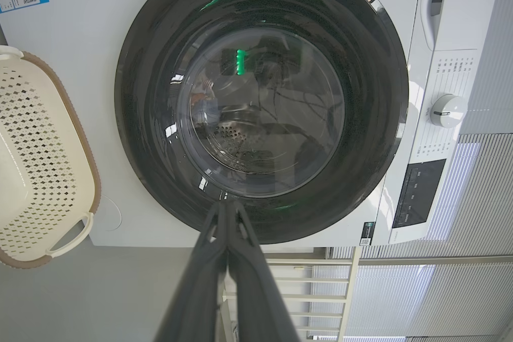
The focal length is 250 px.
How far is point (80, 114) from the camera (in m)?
0.46
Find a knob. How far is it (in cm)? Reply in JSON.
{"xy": [448, 110], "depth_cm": 36.7}
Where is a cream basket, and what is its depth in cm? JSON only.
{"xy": [3, 156], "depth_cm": 42.9}
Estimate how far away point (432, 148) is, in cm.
40.5
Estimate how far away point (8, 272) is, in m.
0.42
